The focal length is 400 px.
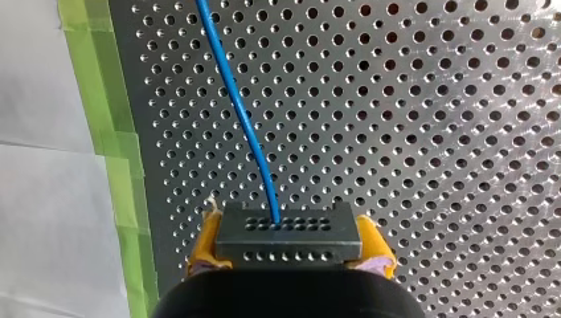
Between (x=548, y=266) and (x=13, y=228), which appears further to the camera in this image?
(x=13, y=228)

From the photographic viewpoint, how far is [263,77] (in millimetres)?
337

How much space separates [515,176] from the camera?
0.324m

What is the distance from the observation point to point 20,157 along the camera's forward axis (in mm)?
432

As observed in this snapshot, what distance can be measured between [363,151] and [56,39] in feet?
0.971

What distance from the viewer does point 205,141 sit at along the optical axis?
37.2 cm

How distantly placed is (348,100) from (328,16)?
67mm

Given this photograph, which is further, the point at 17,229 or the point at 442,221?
the point at 17,229

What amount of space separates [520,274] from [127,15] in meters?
0.412

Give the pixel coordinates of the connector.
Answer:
[289,233]

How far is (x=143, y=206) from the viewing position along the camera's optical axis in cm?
41.8

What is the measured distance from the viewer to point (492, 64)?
0.296 m

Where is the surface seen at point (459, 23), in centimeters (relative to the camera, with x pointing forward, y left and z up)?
(29.0, -12.9, 10.6)

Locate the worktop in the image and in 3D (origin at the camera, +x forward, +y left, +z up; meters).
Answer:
(429, 133), at (0.325, -0.120, 0.030)

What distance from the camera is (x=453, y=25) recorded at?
0.958ft

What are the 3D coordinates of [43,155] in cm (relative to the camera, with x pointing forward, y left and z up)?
(42.4, 25.3, 1.5)

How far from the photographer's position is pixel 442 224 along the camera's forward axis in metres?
0.354

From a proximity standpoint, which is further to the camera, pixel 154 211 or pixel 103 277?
pixel 103 277

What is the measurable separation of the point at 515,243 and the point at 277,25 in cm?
27.3
